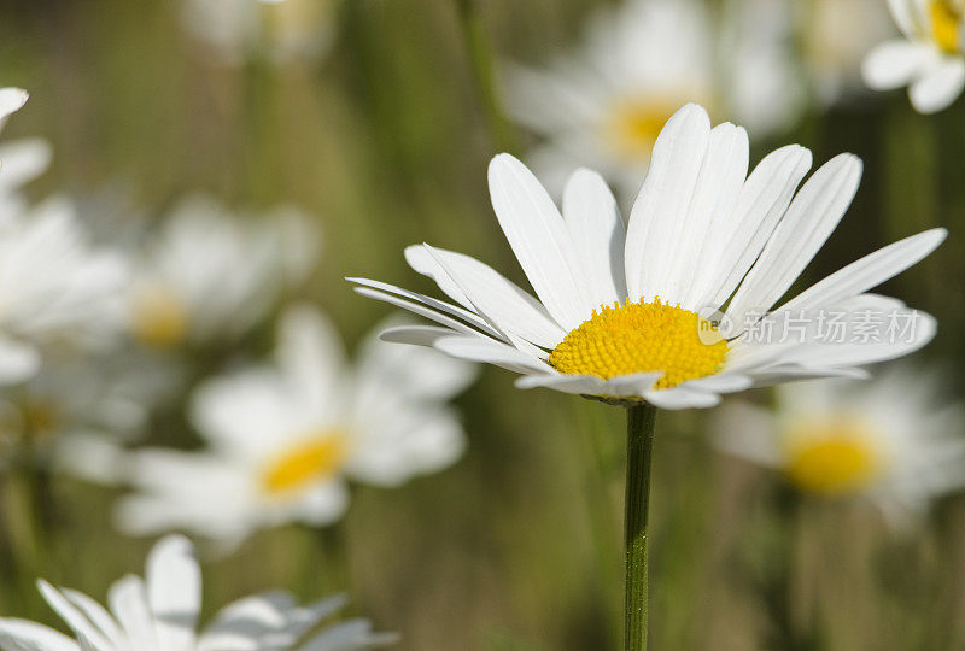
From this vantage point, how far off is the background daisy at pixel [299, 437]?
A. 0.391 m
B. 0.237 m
B
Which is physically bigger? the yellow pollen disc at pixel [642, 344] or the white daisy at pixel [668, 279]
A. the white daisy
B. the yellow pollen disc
A
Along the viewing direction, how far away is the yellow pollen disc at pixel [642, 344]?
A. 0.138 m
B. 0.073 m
A
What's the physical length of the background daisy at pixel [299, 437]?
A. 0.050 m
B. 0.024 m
A
